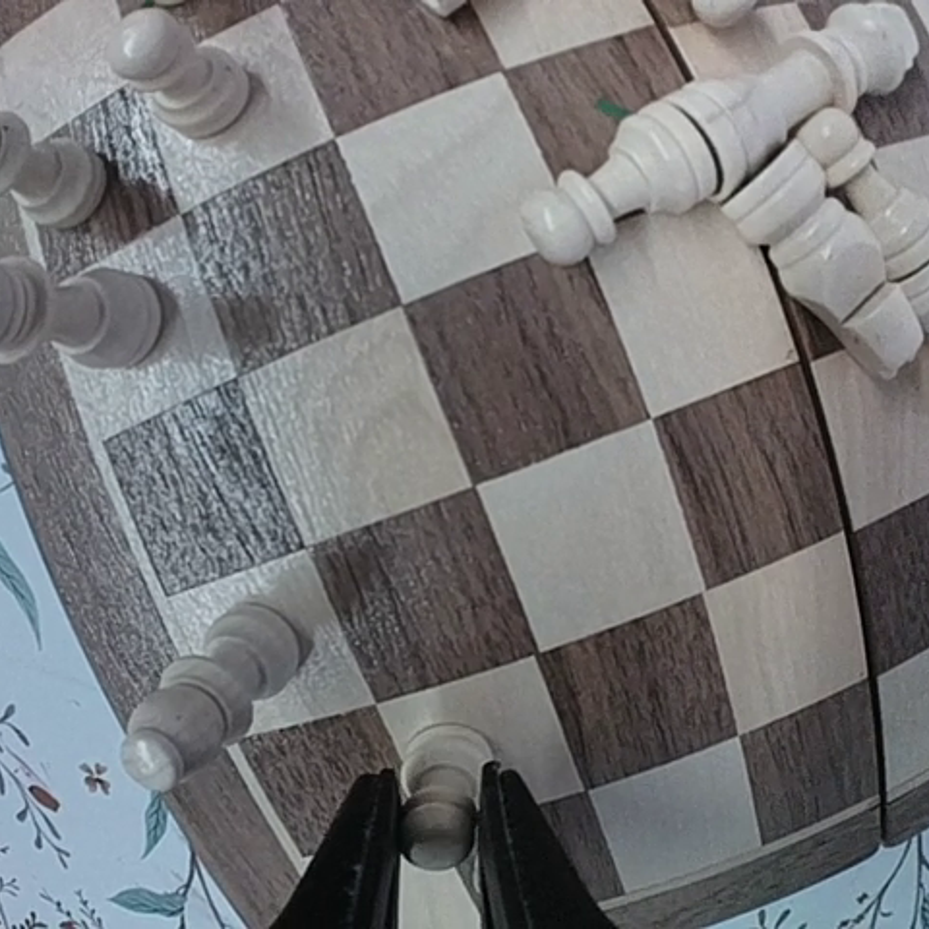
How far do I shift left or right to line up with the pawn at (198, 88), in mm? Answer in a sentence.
The off-center distance of the pawn at (198, 88) from the gripper centerline is 37 millimeters left.
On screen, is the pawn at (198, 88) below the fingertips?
No.
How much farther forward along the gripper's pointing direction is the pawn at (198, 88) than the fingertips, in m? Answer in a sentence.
Depth-wise, along the approach, the pawn at (198, 88) lies in front of the fingers by 0.043 meters.
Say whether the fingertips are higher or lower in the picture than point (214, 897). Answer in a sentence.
In the picture, the fingertips appear higher than point (214, 897).
